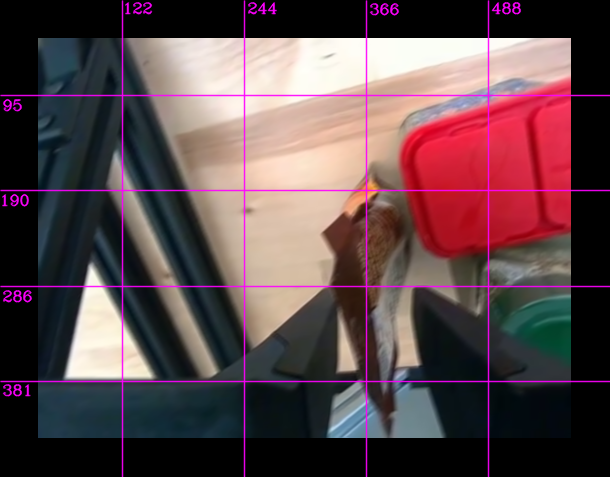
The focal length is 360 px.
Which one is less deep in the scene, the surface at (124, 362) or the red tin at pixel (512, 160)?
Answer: red tin at pixel (512, 160)
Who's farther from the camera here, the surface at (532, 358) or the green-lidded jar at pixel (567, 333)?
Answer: green-lidded jar at pixel (567, 333)
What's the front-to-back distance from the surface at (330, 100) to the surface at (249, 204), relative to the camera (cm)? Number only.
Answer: 3.7
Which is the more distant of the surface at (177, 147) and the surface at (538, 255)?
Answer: surface at (177, 147)
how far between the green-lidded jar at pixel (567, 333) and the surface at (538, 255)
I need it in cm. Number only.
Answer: 2.8
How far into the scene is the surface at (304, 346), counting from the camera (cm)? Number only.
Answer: 6.8
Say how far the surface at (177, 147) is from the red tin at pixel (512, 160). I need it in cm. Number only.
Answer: 18.6
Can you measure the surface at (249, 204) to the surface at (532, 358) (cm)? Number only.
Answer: 18.8
